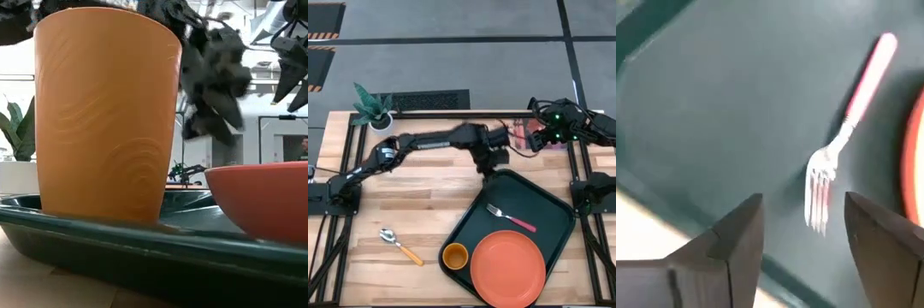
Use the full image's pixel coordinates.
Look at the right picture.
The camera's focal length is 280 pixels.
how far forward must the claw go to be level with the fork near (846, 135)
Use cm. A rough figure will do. 13 cm
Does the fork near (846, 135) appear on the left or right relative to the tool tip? right
